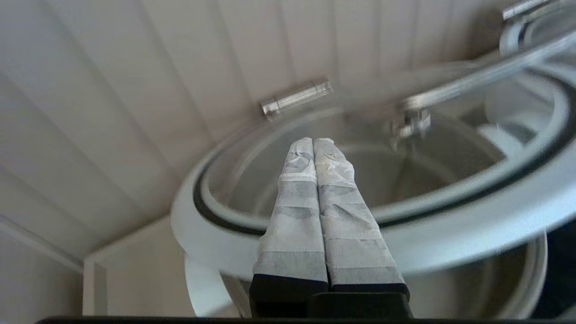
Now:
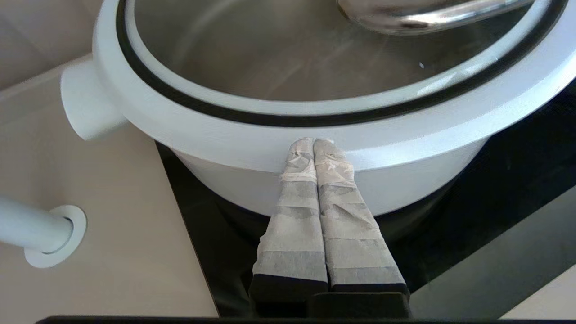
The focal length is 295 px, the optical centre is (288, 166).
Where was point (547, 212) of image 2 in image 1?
out of view
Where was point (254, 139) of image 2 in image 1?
out of view
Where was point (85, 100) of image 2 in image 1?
[205, 293]
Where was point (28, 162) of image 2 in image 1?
[133, 307]
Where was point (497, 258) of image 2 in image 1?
out of view
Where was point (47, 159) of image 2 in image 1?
[147, 305]
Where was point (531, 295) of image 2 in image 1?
out of view
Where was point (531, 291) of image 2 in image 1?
out of view
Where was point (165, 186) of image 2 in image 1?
out of view
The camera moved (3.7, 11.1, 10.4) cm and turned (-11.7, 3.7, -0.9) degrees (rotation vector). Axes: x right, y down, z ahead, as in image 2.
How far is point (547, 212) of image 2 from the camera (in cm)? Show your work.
In image 1: out of view, so can't triangulate
Estimated depth ≈ 21.7 cm
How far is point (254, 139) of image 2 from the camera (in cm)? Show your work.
In image 1: out of view, so can't triangulate
Estimated depth ≈ 13.8 cm
